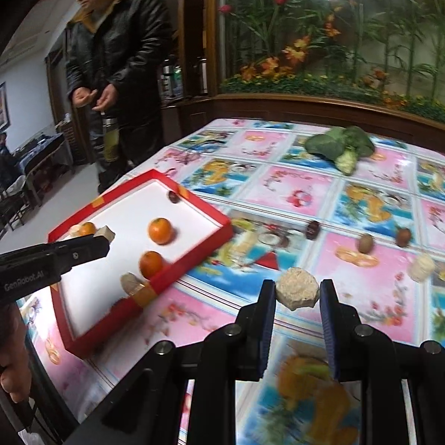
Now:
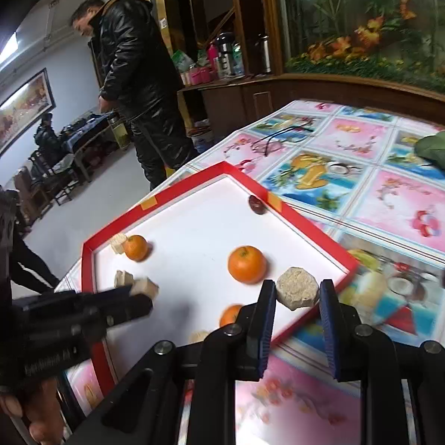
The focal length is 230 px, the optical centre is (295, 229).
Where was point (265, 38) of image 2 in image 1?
[204, 61]
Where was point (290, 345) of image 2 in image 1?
[184, 280]
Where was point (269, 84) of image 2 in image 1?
[204, 104]
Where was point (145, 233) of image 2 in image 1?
[94, 223]
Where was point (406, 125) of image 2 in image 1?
[305, 130]
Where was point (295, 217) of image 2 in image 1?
[198, 202]
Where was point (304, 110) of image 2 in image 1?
[222, 126]
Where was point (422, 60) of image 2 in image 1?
[345, 74]
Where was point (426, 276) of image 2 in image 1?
[292, 231]
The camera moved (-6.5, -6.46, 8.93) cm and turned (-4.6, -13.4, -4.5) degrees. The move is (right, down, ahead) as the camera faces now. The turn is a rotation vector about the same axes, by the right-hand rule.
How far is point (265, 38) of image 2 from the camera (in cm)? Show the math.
Same point in image 1: (204, 61)
Lens distortion: too large to triangulate
Depth ≈ 107.5 cm
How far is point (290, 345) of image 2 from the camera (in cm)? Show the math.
Same point in image 1: (184, 280)
Lens distortion: too large to triangulate
Depth ≈ 17.0 cm
